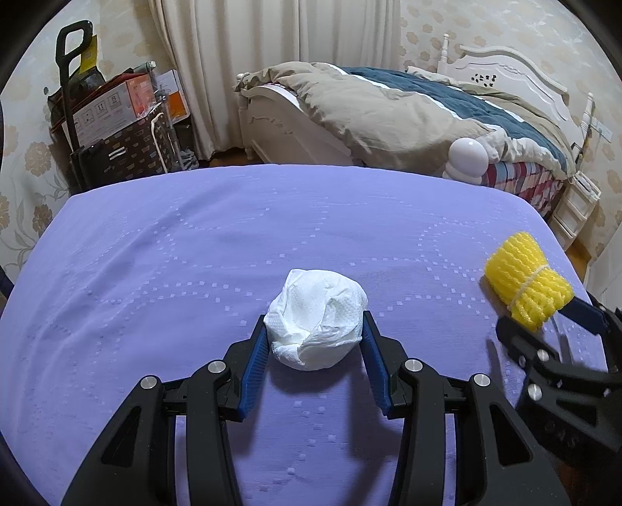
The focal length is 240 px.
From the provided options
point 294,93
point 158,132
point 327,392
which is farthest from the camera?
point 158,132

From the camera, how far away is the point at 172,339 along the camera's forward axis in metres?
0.123

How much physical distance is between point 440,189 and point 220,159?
1.817 metres

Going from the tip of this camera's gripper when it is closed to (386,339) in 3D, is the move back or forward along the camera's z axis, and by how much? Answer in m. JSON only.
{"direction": "back", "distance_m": 0.040}

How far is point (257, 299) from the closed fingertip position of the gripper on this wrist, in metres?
0.039

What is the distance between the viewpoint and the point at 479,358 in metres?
0.112

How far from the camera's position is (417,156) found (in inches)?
11.97

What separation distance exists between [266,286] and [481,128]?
44.6cm

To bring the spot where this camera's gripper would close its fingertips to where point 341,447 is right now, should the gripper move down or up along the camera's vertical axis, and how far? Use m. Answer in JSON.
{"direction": "down", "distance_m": 0.055}

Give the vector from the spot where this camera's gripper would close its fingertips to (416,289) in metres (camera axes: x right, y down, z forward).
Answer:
(0.068, -0.016, 0.018)

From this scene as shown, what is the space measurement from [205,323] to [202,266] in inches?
1.85

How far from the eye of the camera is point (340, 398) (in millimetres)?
106

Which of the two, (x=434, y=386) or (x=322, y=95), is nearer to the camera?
(x=434, y=386)

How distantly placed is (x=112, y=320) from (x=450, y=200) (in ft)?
1.069

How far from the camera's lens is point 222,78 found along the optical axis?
1.223m

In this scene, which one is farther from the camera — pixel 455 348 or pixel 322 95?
pixel 322 95

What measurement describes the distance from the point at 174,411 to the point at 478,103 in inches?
54.98

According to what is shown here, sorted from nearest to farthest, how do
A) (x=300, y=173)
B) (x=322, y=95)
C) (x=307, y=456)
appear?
(x=307, y=456) < (x=300, y=173) < (x=322, y=95)

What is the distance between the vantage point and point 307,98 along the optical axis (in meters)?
0.496

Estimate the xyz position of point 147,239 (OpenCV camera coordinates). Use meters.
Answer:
(-0.154, -0.020, 0.180)

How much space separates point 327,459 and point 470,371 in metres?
0.094

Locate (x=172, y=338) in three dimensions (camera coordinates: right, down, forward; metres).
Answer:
(-0.088, 0.048, 0.124)

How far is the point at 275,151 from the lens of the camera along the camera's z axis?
1.042 m

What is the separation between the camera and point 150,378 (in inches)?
2.42

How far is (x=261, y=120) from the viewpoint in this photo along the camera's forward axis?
3.491 feet

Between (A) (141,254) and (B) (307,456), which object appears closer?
(B) (307,456)

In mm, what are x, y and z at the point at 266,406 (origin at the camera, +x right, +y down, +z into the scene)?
(-24, 73, 103)
